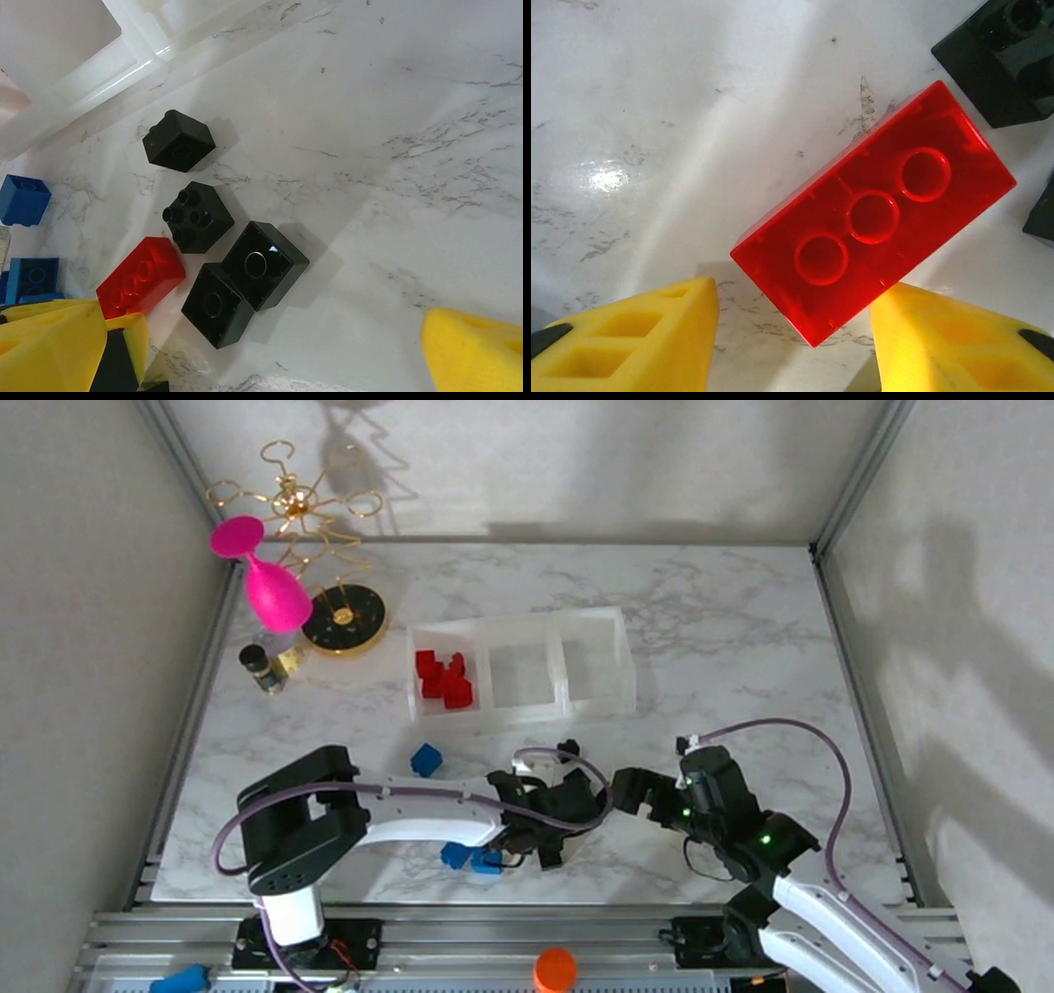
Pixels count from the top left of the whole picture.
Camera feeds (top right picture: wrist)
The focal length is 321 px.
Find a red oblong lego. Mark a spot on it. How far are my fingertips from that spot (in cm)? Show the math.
Where the fingertips would meet: pixel (794, 294), depth ≈ 9.5 cm
Red oblong lego: pixel (874, 216), depth ≈ 7.7 cm
Ahead = object depth − fingertip depth = 7.7 − 9.5 = -1.8 cm
Right of the fingertips ≈ 1.9 cm
Down from the fingertips ≈ -2.4 cm
Total distance = √(ahead² + right² + down²) = √((-1.8)² + 1.9² + (-2.4)²) = 3.6 cm
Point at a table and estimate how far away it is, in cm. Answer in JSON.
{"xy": [653, 98], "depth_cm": 9.3}
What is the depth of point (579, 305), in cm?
9.9
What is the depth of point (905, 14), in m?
0.093
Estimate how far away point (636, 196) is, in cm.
9.6
